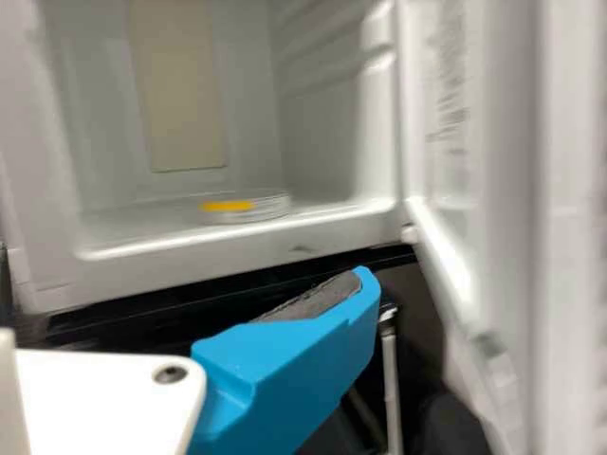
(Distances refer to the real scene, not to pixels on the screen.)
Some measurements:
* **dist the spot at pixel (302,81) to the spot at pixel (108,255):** 0.33 m.
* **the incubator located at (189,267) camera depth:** 0.32 m.
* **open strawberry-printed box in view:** N.
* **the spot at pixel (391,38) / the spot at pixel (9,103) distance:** 0.28 m.
